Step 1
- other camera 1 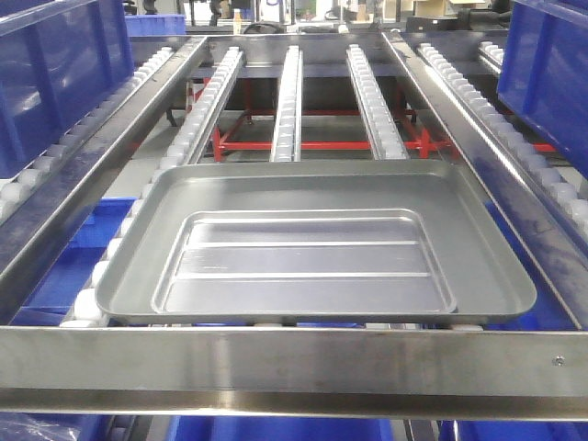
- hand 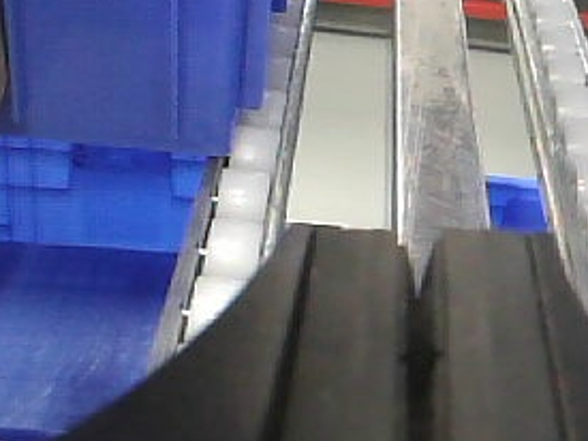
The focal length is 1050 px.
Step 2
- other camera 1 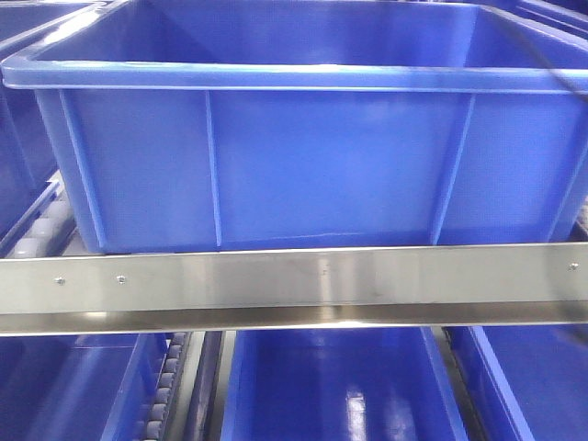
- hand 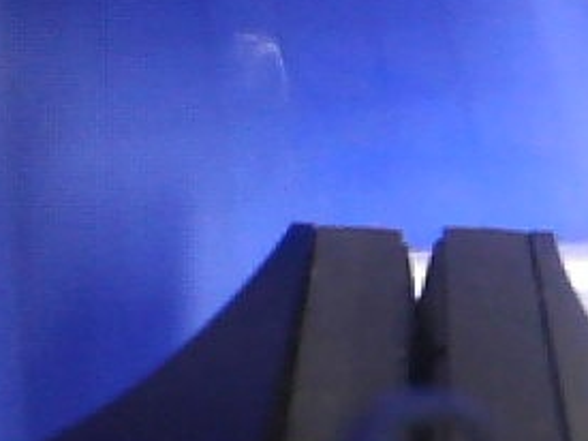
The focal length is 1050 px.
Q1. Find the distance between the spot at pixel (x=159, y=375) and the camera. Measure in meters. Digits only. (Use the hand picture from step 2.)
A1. 0.086

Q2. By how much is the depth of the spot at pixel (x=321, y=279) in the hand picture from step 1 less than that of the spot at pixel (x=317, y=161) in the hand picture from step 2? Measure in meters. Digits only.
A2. 0.234

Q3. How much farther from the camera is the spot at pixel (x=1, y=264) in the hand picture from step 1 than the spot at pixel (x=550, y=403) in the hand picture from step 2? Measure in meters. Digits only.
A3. 1.041

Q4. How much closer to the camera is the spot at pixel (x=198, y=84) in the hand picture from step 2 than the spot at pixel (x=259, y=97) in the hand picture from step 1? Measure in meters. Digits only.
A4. 0.132

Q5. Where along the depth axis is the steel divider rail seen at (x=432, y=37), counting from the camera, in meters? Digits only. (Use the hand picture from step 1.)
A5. 0.562

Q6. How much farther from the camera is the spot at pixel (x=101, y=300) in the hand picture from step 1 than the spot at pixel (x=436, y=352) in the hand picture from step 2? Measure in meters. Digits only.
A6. 1.002

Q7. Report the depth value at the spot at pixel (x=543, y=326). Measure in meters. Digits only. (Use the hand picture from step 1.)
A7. 0.099

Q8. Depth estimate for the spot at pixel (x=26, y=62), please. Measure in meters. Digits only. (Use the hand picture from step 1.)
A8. 0.448

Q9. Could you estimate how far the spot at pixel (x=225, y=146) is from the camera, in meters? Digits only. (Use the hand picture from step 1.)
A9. 0.478

